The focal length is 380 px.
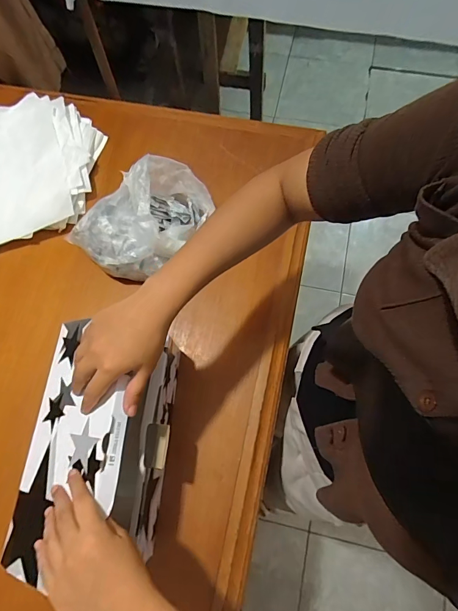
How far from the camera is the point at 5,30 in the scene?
2.496ft

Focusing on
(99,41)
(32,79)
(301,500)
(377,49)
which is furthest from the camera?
(377,49)

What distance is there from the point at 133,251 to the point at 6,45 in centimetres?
57.9

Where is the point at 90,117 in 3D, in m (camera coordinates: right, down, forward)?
(-0.277, -0.375, 0.749)

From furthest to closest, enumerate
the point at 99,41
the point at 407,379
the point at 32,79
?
the point at 99,41, the point at 32,79, the point at 407,379

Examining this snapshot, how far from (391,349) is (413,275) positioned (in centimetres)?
5.3

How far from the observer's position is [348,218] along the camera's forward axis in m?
0.357

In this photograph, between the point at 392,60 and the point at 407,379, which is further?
the point at 392,60

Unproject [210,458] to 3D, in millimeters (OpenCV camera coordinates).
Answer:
(-26, 219, 537)

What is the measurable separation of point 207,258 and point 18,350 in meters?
0.430

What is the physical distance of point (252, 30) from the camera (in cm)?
121.7

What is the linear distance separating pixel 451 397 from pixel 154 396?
34.1cm

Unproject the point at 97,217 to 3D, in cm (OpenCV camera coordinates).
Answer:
(-20.6, -13.8, 58.9)

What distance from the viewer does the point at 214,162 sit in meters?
0.701

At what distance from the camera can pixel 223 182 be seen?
2.305 feet

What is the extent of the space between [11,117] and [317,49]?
145.7 centimetres

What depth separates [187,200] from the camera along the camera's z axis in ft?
2.115

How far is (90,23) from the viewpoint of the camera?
1.011 m

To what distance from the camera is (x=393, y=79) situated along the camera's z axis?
5.430 feet

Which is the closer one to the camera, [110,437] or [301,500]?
[110,437]

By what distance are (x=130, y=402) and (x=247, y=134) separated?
0.561 m

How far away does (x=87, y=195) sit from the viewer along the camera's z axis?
67.7cm
